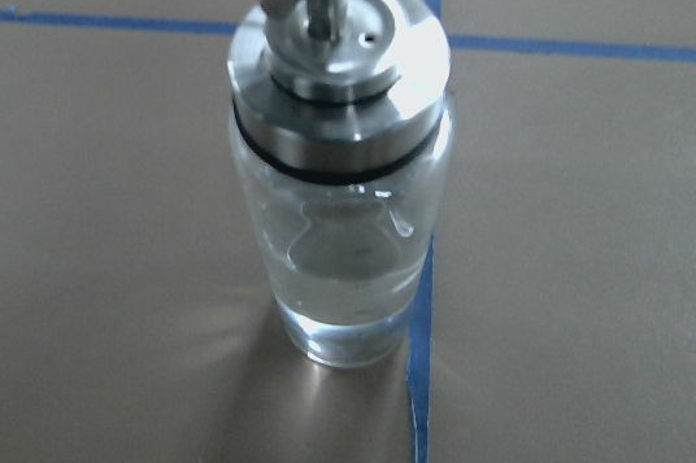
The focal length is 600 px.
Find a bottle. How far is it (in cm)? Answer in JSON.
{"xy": [342, 123], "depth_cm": 12.8}
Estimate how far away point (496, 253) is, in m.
0.283
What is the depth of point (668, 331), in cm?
25.9
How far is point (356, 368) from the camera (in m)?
0.260
